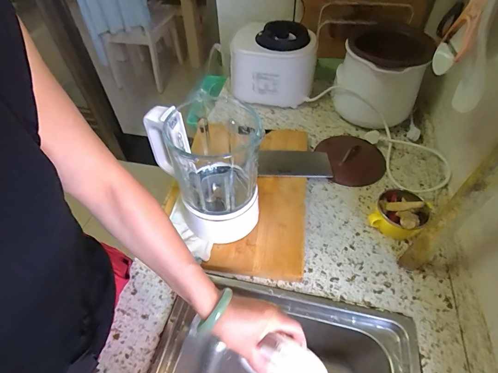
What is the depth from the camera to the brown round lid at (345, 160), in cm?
72.4
